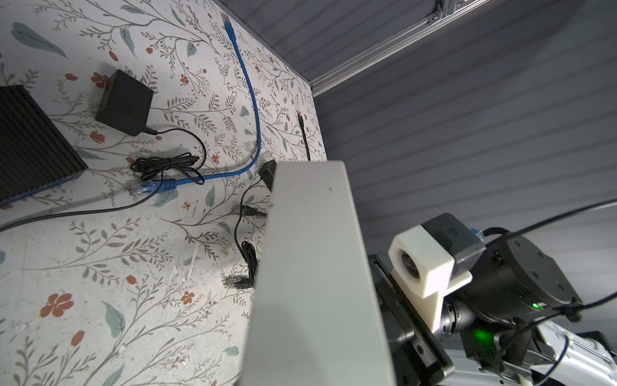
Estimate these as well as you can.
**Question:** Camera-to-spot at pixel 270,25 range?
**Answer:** 55.6 cm.

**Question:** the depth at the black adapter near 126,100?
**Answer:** 21.9 cm.

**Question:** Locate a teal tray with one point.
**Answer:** Not visible.

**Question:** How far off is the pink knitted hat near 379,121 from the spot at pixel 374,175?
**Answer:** No pink knitted hat visible.

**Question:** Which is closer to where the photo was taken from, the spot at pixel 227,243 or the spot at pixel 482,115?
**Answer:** The spot at pixel 227,243.

